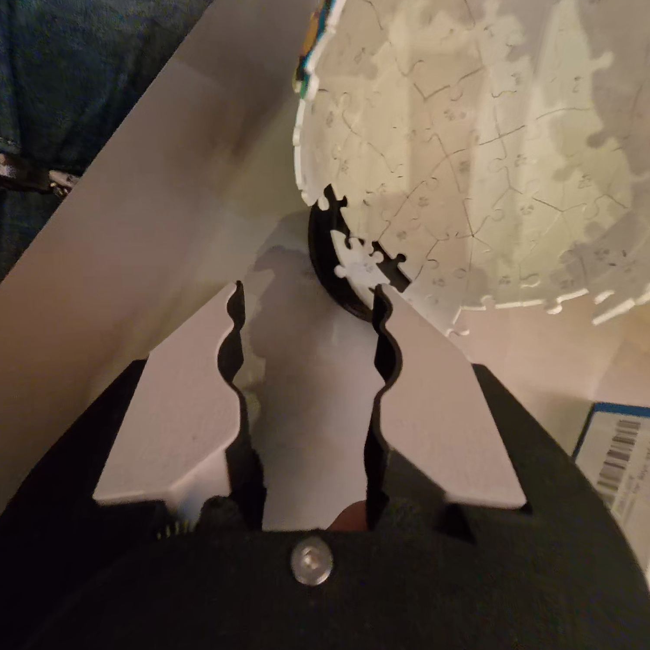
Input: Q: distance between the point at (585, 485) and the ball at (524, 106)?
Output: 5 inches
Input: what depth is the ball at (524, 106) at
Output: 5 inches
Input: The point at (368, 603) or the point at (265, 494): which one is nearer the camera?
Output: the point at (368, 603)
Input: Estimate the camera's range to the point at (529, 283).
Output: 6 inches
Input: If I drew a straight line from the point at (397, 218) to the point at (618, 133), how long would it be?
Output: 3 inches
